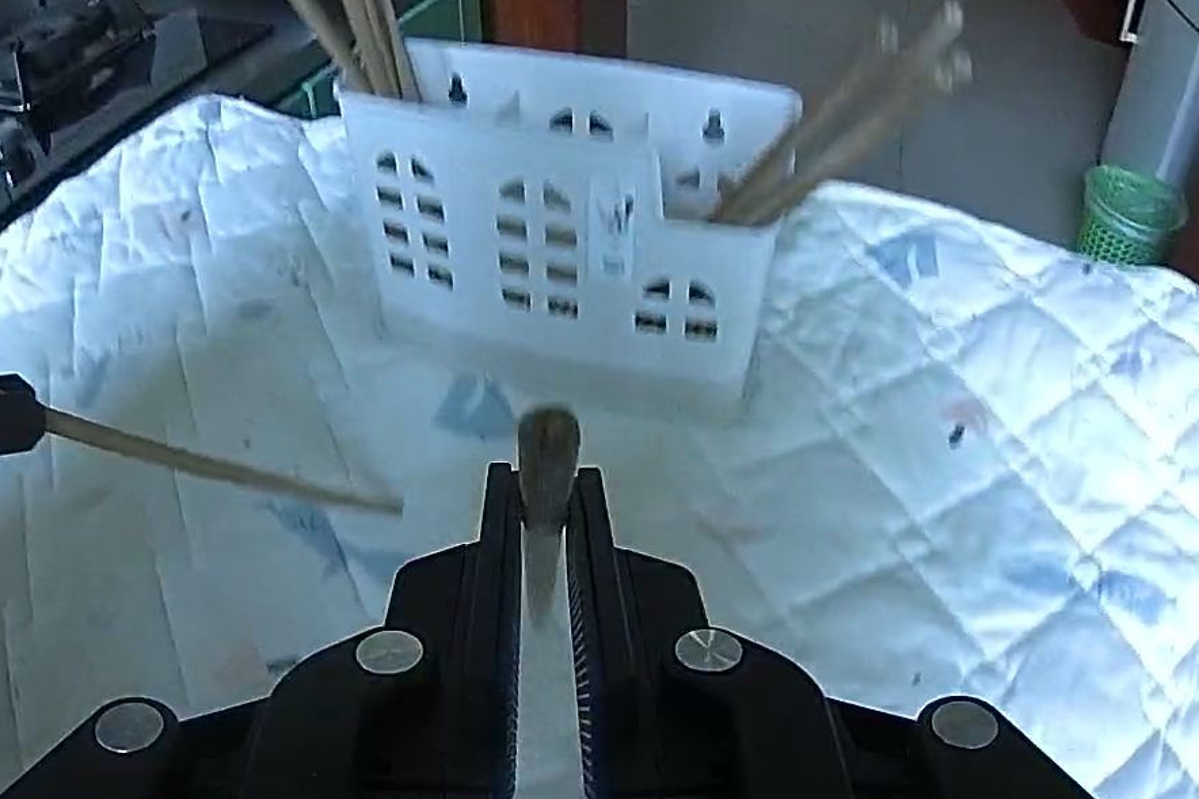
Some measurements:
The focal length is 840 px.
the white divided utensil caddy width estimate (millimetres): 186
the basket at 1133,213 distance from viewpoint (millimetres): 1505
